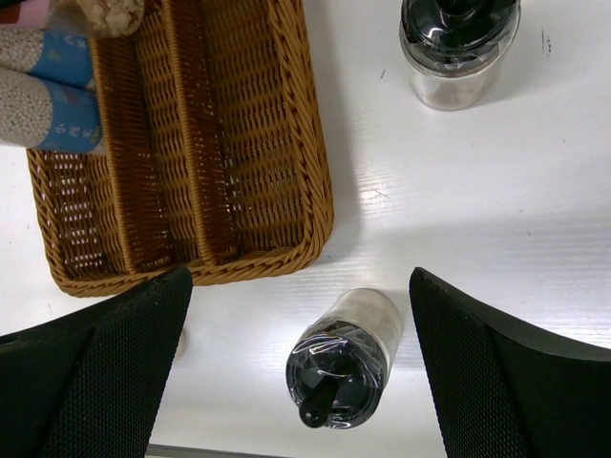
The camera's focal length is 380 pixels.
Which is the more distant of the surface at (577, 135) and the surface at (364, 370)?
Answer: The surface at (577, 135)
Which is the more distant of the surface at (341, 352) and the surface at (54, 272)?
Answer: The surface at (54, 272)
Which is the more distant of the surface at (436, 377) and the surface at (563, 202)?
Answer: The surface at (563, 202)
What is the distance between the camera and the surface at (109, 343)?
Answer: 3.6 inches
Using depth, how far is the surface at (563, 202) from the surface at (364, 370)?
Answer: 7.5 inches
